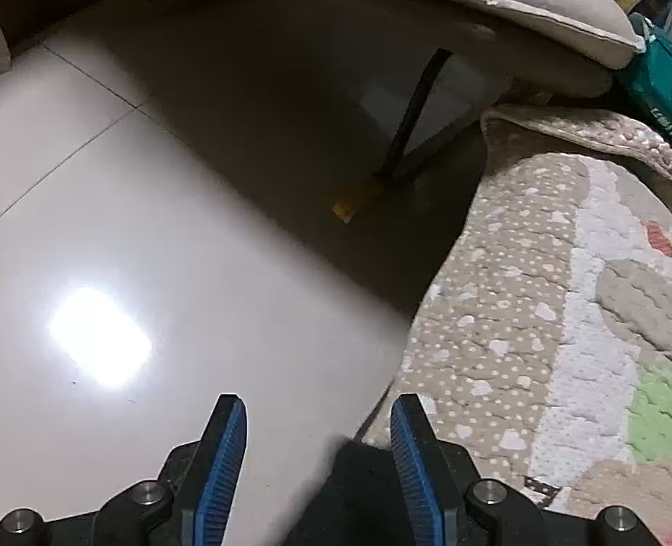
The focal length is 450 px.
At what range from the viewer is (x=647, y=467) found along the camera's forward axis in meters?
0.23

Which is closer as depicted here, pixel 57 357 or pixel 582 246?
pixel 582 246

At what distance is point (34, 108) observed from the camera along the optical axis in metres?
0.58

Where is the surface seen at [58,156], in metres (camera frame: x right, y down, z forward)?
(-0.414, -0.179, 0.563)

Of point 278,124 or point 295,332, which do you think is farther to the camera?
point 278,124

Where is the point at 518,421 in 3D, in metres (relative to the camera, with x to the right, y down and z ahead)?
(0.105, 0.083, 0.230)

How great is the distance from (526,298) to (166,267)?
17.38 inches

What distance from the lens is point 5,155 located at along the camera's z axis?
0.53 m

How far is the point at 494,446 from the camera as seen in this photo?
223 mm

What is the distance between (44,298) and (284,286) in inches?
12.61

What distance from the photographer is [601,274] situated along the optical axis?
291 millimetres

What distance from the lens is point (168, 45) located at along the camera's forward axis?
29.20 inches

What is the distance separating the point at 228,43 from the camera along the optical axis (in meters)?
0.80

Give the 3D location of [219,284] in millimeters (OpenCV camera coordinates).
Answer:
(-151, 15, 568)

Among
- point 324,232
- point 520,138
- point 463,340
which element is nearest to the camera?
point 463,340

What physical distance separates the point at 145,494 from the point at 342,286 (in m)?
0.56

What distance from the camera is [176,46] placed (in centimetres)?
74.7

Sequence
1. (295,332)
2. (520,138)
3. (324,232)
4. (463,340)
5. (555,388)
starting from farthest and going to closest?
(324,232) > (295,332) > (520,138) > (463,340) > (555,388)

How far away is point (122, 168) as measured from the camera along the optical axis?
1.947 feet

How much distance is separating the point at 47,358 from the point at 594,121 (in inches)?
25.62

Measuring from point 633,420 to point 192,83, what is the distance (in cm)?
78.6

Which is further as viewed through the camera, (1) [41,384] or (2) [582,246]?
(1) [41,384]

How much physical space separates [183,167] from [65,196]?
0.18 meters
